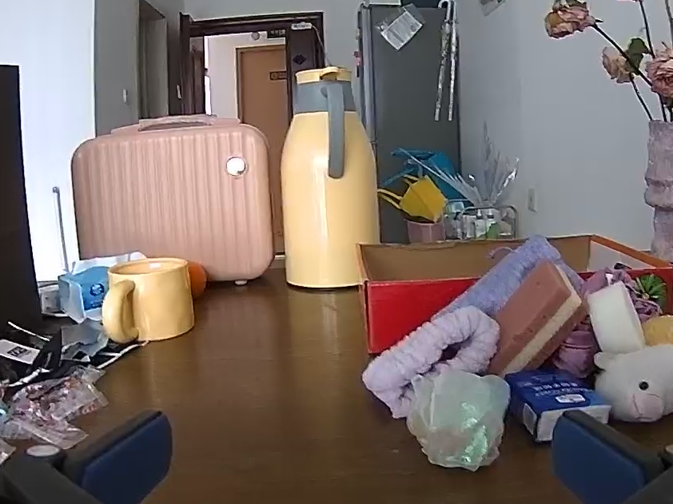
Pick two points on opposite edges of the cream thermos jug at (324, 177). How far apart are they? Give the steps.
True size: about 13.3 cm
Opposite edges: (281, 180), (375, 175)
Size in the image = sqrt((375 - 281)^2 + (180 - 175)^2) = 94 px
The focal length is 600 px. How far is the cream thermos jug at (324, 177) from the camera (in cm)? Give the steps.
Depth = focal length * true size / size in the image = 600 * 13.3 / 94 = 84.9 cm
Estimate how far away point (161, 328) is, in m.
0.63
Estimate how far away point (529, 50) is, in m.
2.18
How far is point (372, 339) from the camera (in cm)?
57.8
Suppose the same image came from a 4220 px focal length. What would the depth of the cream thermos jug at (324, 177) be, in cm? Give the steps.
Depth = focal length * true size / size in the image = 4220 * 13.3 / 94 = 597.1 cm
